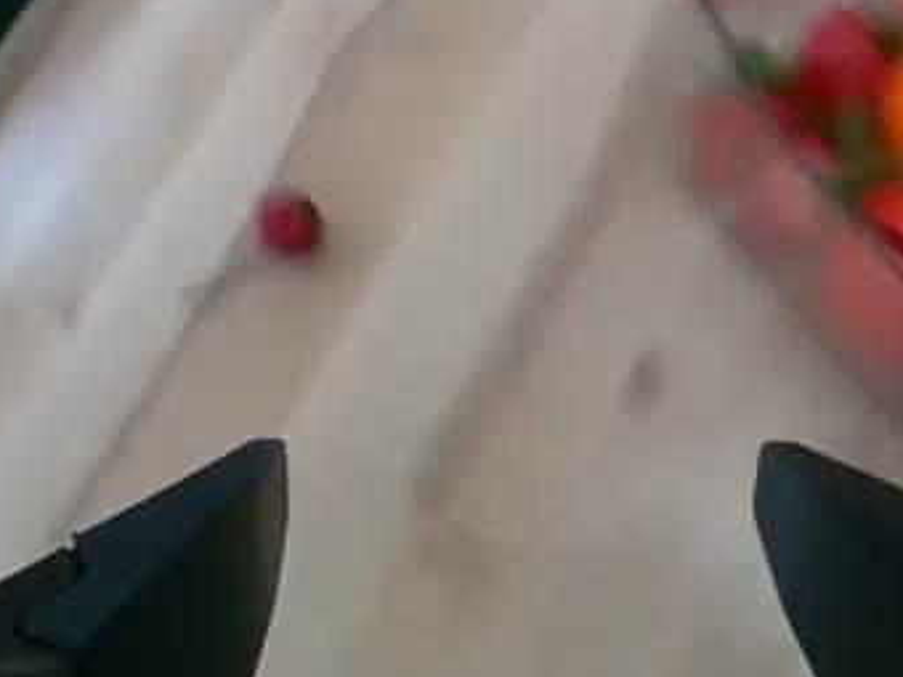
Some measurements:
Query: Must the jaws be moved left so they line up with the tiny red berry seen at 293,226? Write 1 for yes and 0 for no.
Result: 1
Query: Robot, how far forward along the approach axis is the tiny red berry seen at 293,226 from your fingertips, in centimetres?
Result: Roughly 18.6 cm ahead of the tips.
